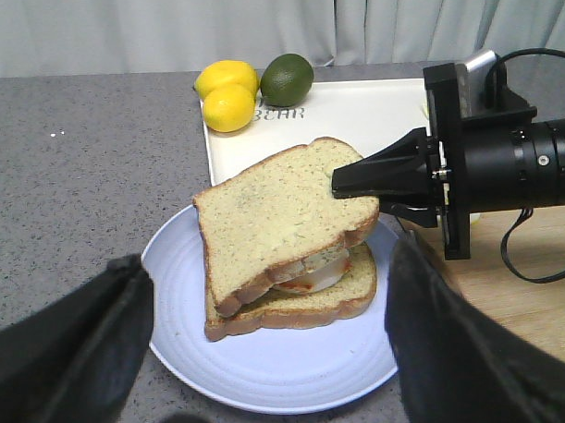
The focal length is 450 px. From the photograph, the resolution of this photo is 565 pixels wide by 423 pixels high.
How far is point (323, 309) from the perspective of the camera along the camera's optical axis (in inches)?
13.60

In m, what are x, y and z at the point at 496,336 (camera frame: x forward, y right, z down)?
(0.078, 0.036, 0.021)

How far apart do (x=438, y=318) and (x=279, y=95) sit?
546 millimetres

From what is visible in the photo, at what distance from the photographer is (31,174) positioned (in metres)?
0.492

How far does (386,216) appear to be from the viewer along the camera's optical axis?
464mm

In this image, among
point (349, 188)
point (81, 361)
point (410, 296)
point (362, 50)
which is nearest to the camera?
point (81, 361)

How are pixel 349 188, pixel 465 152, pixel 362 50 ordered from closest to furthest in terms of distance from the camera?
1. pixel 465 152
2. pixel 349 188
3. pixel 362 50

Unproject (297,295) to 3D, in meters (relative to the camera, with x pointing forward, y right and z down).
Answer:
(0.349, 0.011, 0.064)

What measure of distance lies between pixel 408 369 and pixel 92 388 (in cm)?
6.4

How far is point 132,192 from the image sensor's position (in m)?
0.476

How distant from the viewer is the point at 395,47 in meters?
0.778

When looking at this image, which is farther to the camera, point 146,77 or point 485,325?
point 146,77

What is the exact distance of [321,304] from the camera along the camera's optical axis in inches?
13.66

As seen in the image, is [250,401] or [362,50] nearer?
[250,401]

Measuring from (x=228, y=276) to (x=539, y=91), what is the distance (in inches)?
25.40

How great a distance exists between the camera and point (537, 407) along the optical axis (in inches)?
2.57

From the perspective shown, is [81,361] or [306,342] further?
[306,342]

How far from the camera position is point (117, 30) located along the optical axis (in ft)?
2.152

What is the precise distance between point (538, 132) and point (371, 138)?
30.9cm

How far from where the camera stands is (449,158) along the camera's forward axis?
28.4 cm

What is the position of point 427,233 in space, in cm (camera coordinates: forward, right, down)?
(42.6, 13.5, 2.0)

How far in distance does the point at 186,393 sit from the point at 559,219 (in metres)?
0.381

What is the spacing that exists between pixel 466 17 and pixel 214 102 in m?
0.503
